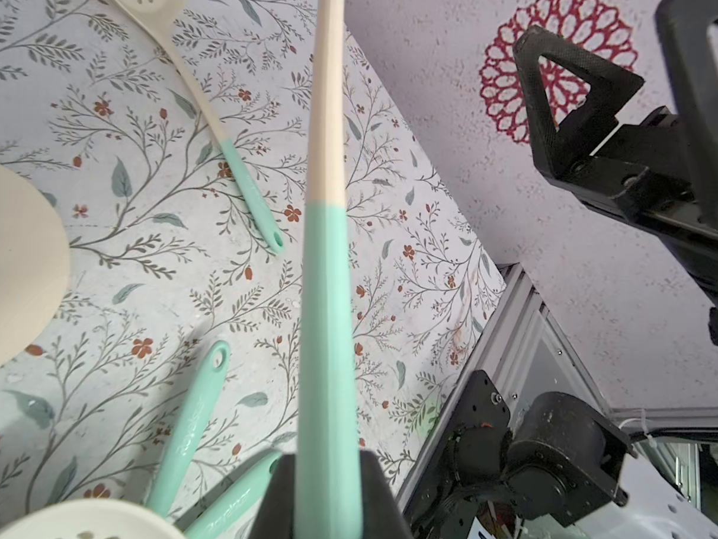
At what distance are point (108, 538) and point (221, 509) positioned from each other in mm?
82

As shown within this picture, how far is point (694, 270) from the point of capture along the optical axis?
0.660 ft

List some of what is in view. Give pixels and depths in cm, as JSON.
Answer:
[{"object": "skimmer", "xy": [327, 291], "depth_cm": 7.6}, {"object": "table cover", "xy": [176, 278], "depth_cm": 30.1}]

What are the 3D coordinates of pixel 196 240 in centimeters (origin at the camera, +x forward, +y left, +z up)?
(31.9, 13.5, 2.3)

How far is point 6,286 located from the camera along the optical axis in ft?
0.772

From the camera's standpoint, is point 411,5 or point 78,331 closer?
point 78,331

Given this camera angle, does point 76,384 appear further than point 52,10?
No

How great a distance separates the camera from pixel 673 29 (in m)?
0.123

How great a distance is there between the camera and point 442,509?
1.297 feet

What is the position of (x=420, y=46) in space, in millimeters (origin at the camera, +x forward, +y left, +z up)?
(557, -85, 299)

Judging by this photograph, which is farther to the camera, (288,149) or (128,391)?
(288,149)

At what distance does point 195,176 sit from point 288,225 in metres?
0.093

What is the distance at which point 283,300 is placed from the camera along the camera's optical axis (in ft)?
1.160

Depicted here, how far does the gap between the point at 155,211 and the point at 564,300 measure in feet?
1.999

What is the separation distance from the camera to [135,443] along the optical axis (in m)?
0.259

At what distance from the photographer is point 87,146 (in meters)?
0.285

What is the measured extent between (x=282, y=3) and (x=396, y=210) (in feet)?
0.883

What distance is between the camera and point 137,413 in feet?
0.863
